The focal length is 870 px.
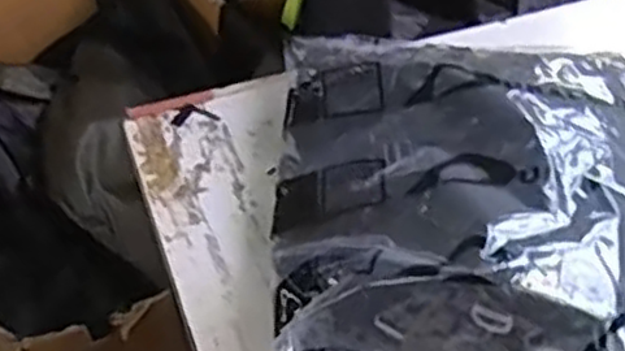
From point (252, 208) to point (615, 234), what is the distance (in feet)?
0.81

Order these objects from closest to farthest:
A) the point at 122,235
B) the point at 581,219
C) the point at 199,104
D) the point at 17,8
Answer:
the point at 581,219 < the point at 199,104 < the point at 122,235 < the point at 17,8

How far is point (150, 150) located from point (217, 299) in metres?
0.14

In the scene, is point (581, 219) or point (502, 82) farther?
point (502, 82)

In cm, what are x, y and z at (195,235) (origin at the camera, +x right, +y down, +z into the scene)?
(-8.0, 4.2, 59.8)

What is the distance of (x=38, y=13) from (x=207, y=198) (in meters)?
0.68

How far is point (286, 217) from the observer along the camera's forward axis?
586 mm

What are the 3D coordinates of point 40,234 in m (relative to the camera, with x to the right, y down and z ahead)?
(-0.330, 0.072, 1.067)

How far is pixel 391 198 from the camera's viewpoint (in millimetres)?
556

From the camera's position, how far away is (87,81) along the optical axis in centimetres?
117.1

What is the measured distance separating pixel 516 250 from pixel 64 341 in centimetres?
48.8

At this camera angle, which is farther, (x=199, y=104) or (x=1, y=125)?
(x=1, y=125)

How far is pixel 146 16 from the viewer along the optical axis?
1.18 m

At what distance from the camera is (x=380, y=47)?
26.91 inches

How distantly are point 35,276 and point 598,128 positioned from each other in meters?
0.72

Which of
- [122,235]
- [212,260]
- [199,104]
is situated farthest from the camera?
[122,235]

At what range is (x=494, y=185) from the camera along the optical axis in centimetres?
54.1

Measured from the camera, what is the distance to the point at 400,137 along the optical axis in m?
0.60

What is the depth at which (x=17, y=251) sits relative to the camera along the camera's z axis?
42.15 inches

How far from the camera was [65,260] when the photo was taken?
3.443 ft

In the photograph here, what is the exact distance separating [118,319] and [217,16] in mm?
466

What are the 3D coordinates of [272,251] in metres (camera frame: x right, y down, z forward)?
(-0.026, 0.050, 0.567)

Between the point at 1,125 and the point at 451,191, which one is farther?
the point at 1,125
